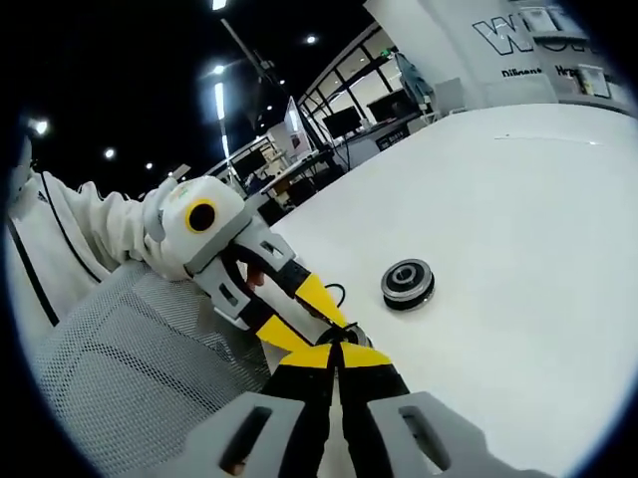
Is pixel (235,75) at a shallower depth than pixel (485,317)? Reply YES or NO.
NO
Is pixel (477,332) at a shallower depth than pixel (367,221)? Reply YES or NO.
YES
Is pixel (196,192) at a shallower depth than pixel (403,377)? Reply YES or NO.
NO
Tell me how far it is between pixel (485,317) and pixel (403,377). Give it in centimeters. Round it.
7 centimeters
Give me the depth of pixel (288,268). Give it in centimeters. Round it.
16 centimeters
